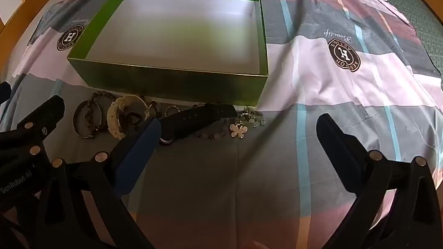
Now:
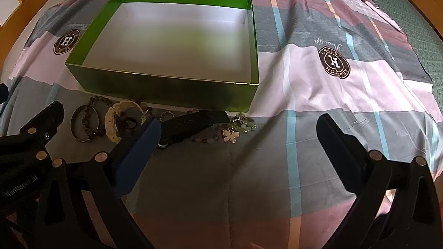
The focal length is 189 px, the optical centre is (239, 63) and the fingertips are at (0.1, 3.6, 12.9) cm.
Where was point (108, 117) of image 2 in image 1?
[111, 112]
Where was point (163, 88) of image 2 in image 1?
[168, 82]
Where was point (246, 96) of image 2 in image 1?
[254, 88]
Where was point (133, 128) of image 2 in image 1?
[137, 123]
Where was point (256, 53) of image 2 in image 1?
[265, 44]
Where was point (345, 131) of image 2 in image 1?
[354, 127]
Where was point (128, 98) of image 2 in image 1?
[132, 92]
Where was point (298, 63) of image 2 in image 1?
[307, 55]
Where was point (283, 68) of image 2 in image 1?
[293, 60]
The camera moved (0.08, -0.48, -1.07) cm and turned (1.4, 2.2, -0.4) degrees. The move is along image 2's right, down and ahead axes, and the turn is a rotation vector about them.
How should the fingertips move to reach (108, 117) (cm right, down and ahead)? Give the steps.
Same point in image 1: (111, 112)
Lens distortion: too large to triangulate
Estimated depth ≈ 18.7 cm
Right of the camera ≈ -16.3 cm
Down from the camera ≈ 6.7 cm
From the fingertips = (right, down, depth) - fingertips = (-16.3, 6.7, 18.7) - (0.1, 3.6, 12.9) = (-16.4, 3.1, 5.8) cm
Between the fingers? no
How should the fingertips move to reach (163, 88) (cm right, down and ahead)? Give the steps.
Same point in image 1: (168, 82)
Lens distortion: small
Corrected for the turn = (168, 82) rotated by (-1.4, -2.2, 0.4) degrees = (159, 86)
Disparity in x = 159 - 163 = -4 px, too small to triangulate
Estimated depth ≈ 21.3 cm
Right of the camera ≈ -9.1 cm
Down from the camera ≈ 3.1 cm
From the fingertips = (right, down, depth) - fingertips = (-9.1, 3.1, 21.3) - (0.1, 3.6, 12.9) = (-9.2, -0.5, 8.4) cm
Between the fingers? no
